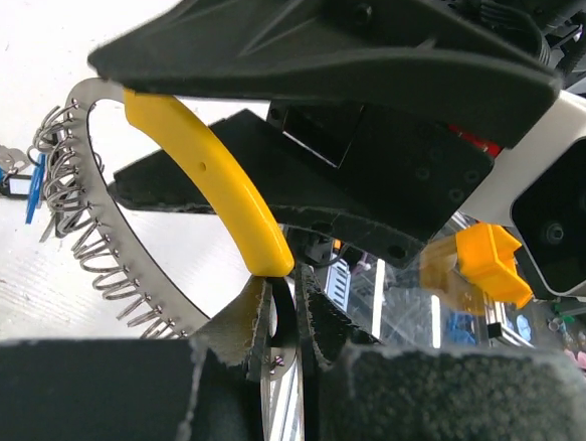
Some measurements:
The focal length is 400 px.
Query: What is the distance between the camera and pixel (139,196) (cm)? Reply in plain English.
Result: Pixel (139,196) appears at a camera distance of 13.1 cm.
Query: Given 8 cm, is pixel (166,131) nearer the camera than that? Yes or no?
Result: no
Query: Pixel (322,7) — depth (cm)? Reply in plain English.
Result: The range from the camera to pixel (322,7) is 12.1 cm.
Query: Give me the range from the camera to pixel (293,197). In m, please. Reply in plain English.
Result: Relative to the camera, pixel (293,197) sits at a depth of 0.149 m.
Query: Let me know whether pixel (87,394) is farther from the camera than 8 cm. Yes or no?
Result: no
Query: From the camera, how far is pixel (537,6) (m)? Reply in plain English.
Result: The z-distance from the camera to pixel (537,6) is 0.155 m.
